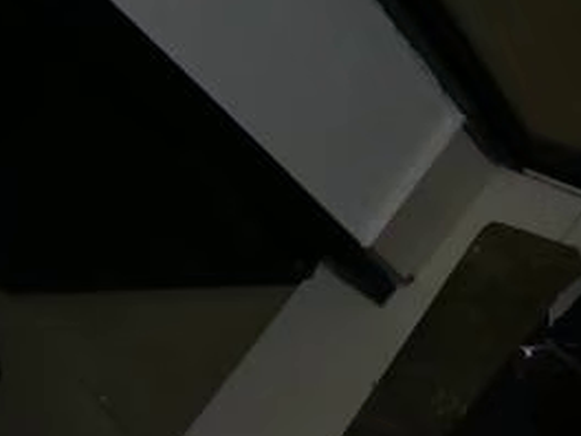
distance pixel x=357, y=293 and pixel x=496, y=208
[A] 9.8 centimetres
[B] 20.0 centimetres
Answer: [B]
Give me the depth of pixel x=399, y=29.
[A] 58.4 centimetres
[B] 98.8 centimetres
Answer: [B]
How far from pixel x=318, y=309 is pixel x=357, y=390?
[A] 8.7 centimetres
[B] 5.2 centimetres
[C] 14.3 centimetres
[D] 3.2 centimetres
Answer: [C]
